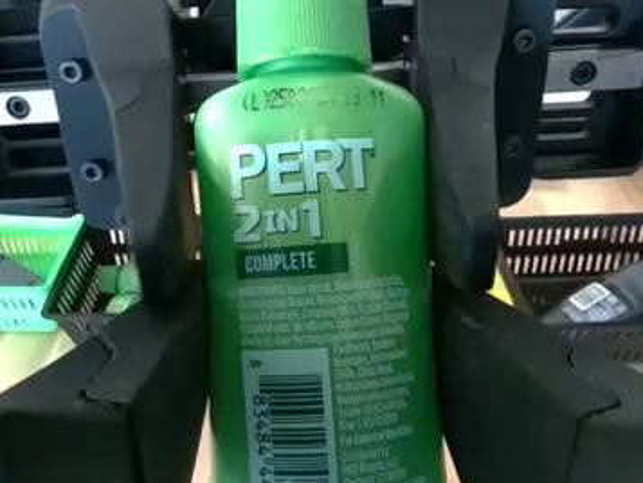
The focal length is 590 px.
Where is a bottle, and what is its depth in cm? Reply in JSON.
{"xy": [308, 134], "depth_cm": 8.3}
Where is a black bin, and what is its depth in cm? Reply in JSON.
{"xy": [561, 249], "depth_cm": 44.9}
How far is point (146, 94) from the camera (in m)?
0.109
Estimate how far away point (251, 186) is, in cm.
8.5
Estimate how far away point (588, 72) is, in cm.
14.3
